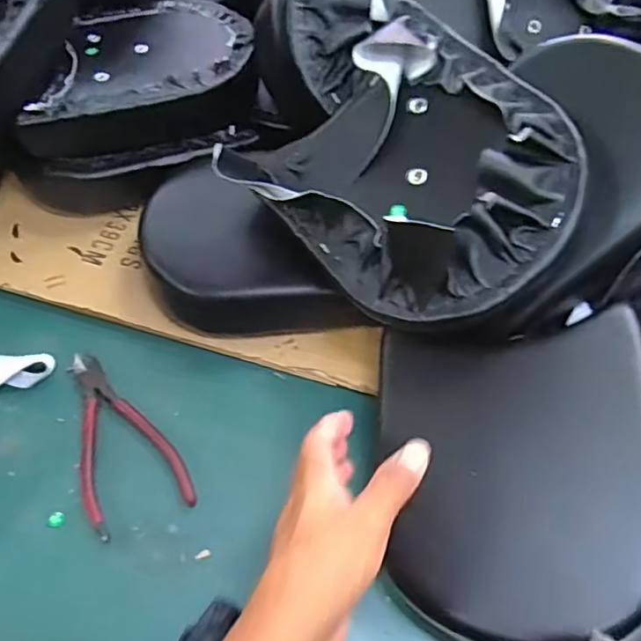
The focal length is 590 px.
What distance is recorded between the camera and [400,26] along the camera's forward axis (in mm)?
429

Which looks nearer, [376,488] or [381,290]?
[376,488]

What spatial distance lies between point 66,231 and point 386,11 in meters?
0.332

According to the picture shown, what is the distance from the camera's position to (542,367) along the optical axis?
39.5 cm

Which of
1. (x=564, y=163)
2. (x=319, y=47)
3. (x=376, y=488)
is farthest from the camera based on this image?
(x=319, y=47)

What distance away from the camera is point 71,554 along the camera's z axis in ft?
1.266

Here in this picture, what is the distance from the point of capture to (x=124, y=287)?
511 mm

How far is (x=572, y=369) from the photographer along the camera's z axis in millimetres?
386

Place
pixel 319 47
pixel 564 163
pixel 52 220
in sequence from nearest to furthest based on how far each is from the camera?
pixel 564 163
pixel 319 47
pixel 52 220

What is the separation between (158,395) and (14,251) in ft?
0.683

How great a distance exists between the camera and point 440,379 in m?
0.411

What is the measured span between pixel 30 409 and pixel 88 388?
0.050m

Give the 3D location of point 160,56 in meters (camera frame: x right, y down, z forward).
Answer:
(-0.146, -0.240, 0.547)

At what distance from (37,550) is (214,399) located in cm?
16.0

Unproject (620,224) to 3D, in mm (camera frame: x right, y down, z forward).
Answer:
(196, -62, 394)

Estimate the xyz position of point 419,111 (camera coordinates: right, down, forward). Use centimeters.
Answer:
(6.8, -14.4, 41.8)

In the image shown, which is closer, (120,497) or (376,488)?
(376,488)

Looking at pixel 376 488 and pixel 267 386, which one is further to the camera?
pixel 267 386

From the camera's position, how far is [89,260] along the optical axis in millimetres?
526

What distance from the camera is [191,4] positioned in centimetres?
60.4

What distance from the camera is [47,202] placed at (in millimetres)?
558

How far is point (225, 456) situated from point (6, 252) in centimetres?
28.7

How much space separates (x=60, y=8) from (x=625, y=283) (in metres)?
0.532
